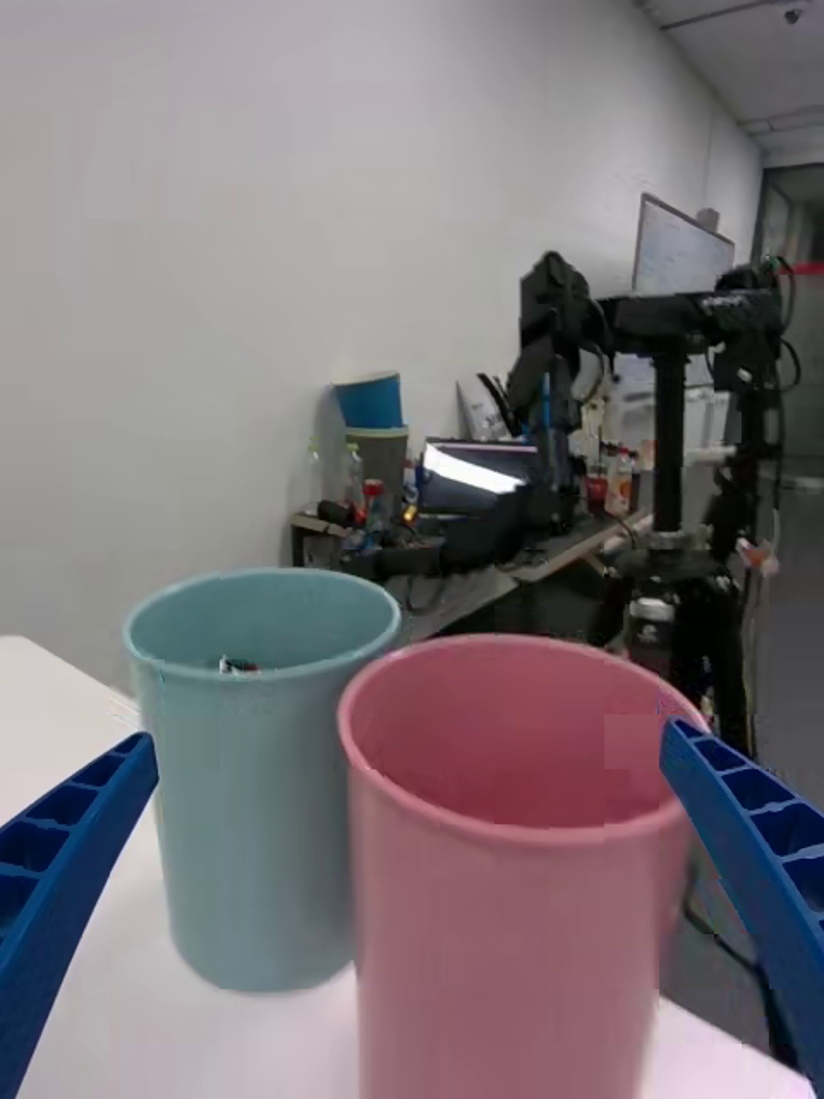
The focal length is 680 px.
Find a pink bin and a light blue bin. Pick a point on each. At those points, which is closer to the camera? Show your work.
Pink bin: at (505, 859), depth: about 23.2 cm
Light blue bin: at (258, 790), depth: about 35.7 cm
Compare the depths: 23.2 < 35.7
Answer: pink bin
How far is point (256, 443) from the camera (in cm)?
181.9
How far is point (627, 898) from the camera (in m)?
0.244
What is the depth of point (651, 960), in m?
0.269
